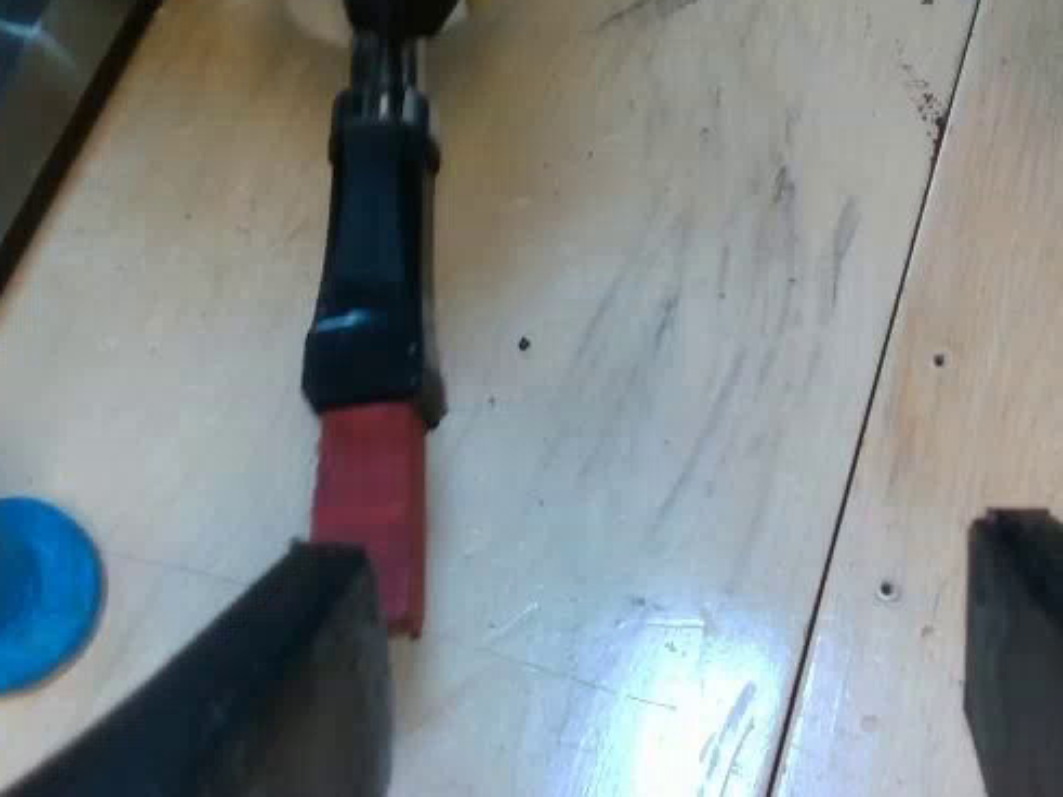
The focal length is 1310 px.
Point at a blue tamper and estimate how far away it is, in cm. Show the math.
Location: (16, 564)
Opposite edges: (19, 499), (19, 687)
Span in pixels = 687 - 499 = 188 px
Actual span ~ 4.8 cm
Distance from the camera = focal length * actual span / span in pixels = 1310 * 4.8 / 188 = 33.4 cm
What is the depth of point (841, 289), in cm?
39.3
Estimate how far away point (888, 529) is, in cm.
36.2
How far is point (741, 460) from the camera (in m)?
0.37
